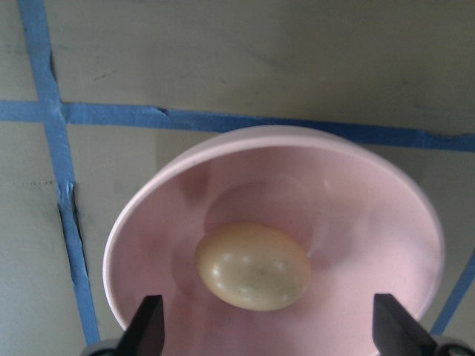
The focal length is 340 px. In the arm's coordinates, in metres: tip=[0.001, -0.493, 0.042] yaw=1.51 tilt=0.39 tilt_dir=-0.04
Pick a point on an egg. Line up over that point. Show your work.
Egg: pixel (253, 266)
Going straight down, the gripper lands at: (265, 296)
Gap right in the image: about -0.006 m
Gap up in the image: about 0.014 m
Image right, in the arm's axes = (cos(yaw), sin(yaw)) = (cos(1.51), sin(1.51)) = (0.061, 0.998)
Image up, in the arm's axes = (-sin(yaw), cos(yaw)) = (-0.998, 0.061)
Move = gap right * image right + gap up * image up = -0.006 * (0.061, 0.998) + 0.014 * (-0.998, 0.061) = (-0.014, -0.005) m
Goal = tip + move = (0.001, -0.493) + (-0.014, -0.005) = (-0.013, -0.498) m
Distance to move = sqrt((-0.014)^2 + (-0.005)^2) = 0.015 m
Lined up before the move (within 0.02 m)? 0.015 < 0.02, so yes
